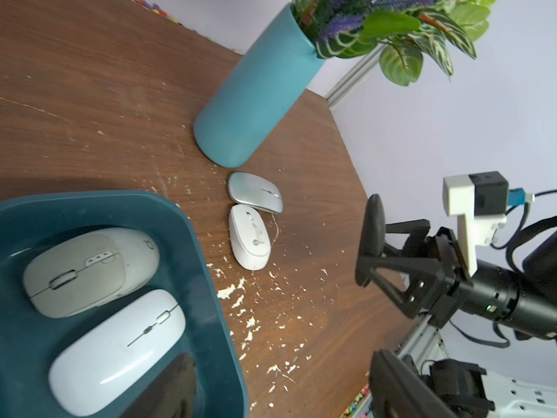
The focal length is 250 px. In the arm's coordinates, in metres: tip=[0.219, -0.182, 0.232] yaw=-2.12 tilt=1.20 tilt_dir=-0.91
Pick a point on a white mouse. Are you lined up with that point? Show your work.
White mouse: at (106, 361)
Going straight down, the gripper lands at: (130, 386)
Error right in the image ≈ -0.025 m
Error up in the image ≈ 0.015 m
Image right, in the arm's axes = (cos(yaw), sin(yaw)) = (cos(-2.12), sin(-2.12)) = (-0.522, -0.853)
Image up, in the arm's axes = (-sin(yaw), cos(yaw)) = (0.853, -0.522)
Move = error right × image right + error up × image up = -0.025 × (-0.522, -0.853) + 0.015 × (0.853, -0.522) = (0.026, 0.013) m
Target = tip + move = (0.219, -0.182) + (0.026, 0.013) = (0.245, -0.169) m
Length of the move = √(0.026² + 0.013²) = 0.029 m
Lined up (within 0.02 m)? 0.029 ≥ 0.02, so no
